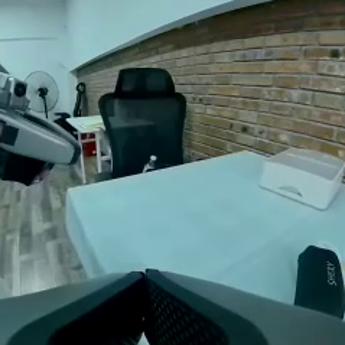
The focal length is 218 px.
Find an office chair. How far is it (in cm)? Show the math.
Position in the image: (148, 130)
Opposite edges: (105, 126), (185, 110)
Span in pixels = sqrt((185 - 105)^2 + (126 - 110)^2) = 82 px
True span: about 47.0 cm
Distance = focal length * true span / span in pixels = 218 * 47.0 / 82 = 125.0 cm
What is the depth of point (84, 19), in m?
2.629
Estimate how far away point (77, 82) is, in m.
4.000
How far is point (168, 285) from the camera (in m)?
0.097
